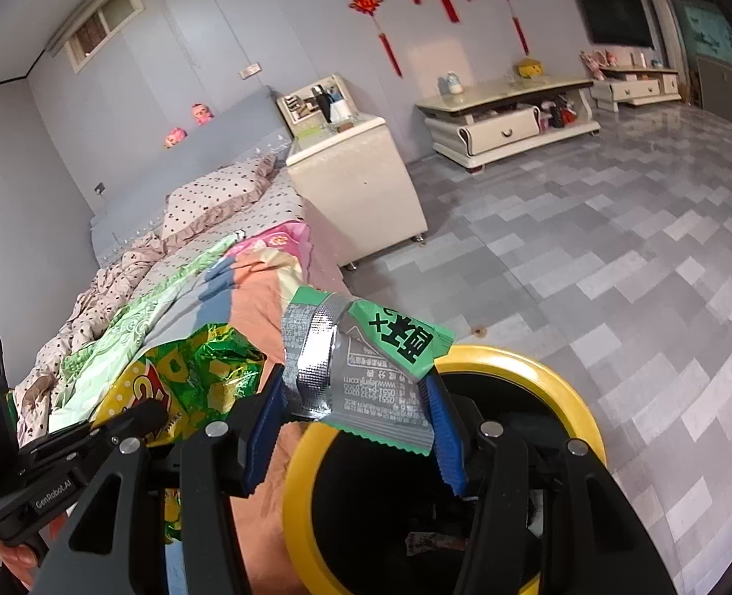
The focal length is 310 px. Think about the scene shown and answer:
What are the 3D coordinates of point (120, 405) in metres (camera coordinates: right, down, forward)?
(-0.149, 0.068, 0.134)

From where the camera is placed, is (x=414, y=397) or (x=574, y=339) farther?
(x=574, y=339)

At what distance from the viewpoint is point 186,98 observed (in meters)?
1.689

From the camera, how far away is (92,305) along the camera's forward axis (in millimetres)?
1368

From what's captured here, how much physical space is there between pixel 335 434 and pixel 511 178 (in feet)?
5.844

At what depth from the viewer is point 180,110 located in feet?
5.681

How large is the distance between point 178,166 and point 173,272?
1067 mm

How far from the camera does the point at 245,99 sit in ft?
5.649

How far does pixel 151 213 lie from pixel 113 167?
79.9 cm

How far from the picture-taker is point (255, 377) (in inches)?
8.03

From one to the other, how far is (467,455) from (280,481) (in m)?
0.299

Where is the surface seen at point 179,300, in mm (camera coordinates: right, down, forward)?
(-554, 12, 797)

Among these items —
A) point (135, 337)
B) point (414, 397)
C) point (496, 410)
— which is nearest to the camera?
point (414, 397)

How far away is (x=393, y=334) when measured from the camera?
116mm

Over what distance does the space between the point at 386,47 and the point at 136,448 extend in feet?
8.338

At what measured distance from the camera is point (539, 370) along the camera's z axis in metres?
0.235

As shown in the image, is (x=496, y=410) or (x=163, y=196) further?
(x=163, y=196)

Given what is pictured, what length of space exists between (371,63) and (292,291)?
6.979ft

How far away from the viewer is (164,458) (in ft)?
0.217

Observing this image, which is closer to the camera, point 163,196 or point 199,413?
point 199,413

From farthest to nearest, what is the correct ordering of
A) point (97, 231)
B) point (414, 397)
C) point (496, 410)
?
point (97, 231) → point (496, 410) → point (414, 397)

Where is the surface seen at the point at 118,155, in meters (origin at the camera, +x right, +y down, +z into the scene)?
(-2.119, -1.213, 1.780)

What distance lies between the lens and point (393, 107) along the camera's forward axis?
2038 mm
